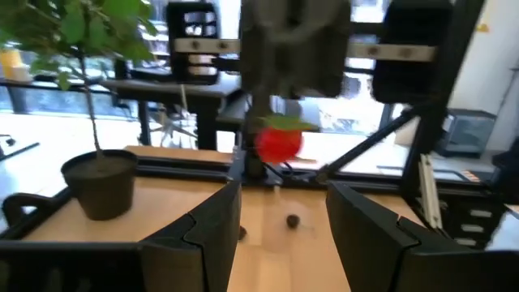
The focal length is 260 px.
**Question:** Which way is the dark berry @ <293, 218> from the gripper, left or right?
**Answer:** Looks like right.

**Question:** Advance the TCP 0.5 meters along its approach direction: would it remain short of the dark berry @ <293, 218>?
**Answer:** No

